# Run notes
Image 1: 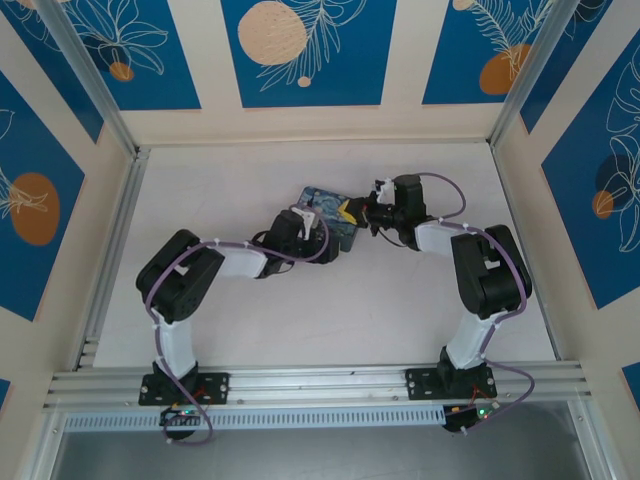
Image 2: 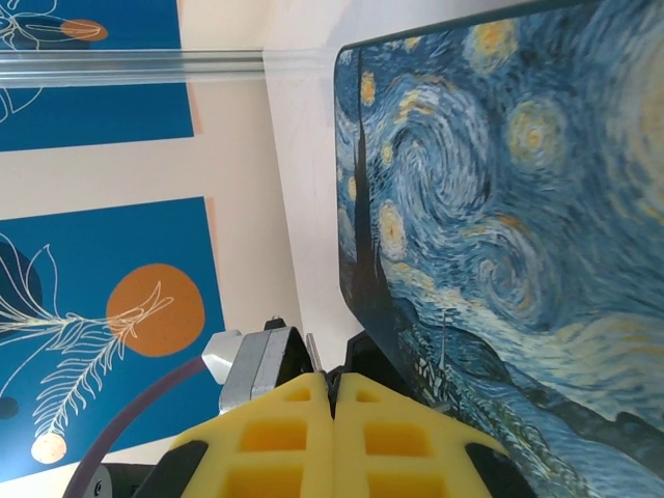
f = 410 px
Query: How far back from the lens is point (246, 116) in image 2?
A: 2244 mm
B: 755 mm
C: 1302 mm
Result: B
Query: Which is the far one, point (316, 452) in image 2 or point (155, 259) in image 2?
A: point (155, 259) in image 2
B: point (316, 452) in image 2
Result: A
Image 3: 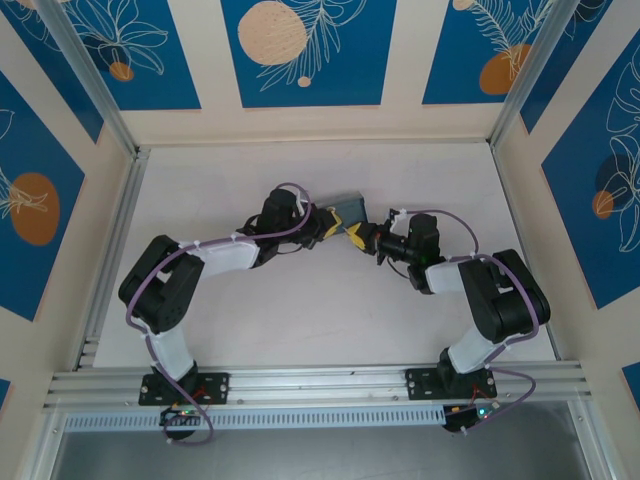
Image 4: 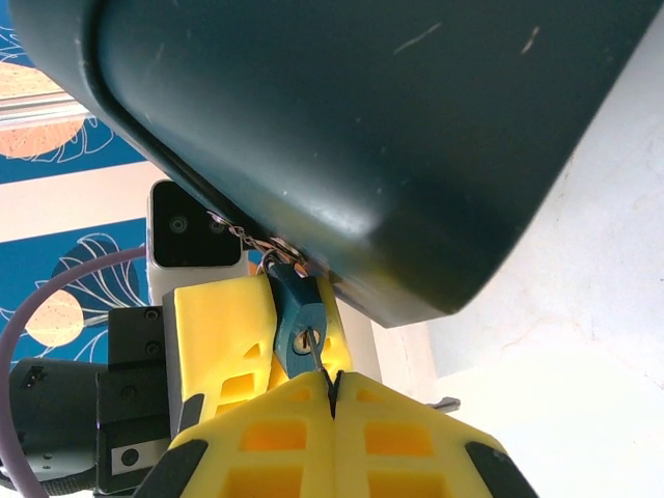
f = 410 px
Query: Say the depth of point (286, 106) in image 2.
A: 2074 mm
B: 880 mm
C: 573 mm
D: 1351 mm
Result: C
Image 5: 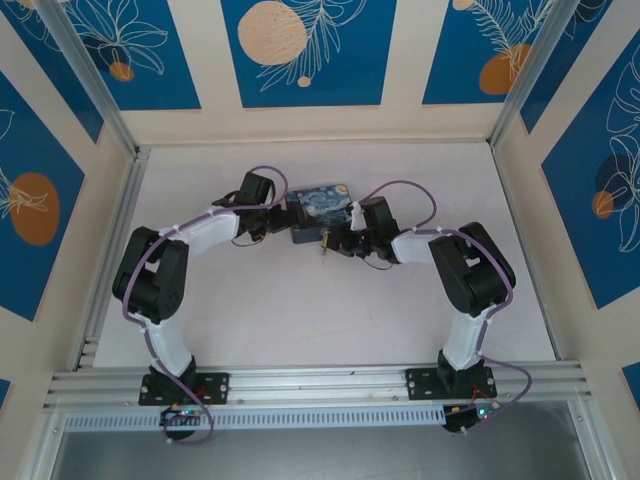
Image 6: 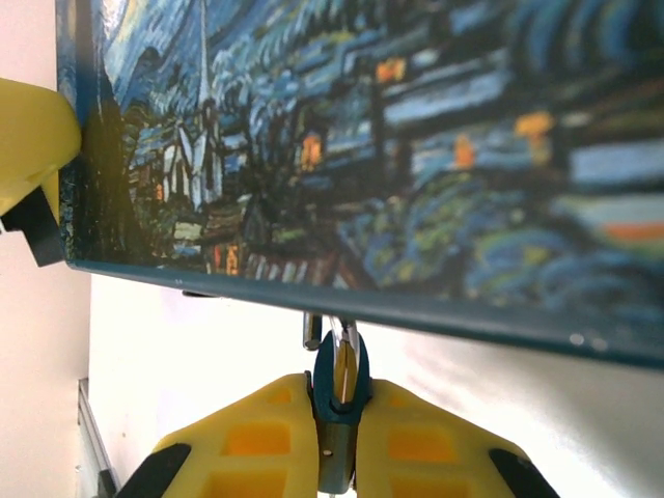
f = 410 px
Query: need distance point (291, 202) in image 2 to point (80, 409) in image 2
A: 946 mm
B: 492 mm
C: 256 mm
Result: B
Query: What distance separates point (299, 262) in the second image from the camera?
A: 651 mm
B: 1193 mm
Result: A
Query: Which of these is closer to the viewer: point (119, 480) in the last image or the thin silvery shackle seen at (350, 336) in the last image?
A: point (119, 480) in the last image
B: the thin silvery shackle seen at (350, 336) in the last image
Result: B
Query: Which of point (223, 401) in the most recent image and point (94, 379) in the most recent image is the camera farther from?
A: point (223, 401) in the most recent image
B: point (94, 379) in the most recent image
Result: B
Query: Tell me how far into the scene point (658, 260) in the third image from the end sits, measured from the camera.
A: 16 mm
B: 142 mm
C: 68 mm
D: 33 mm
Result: B
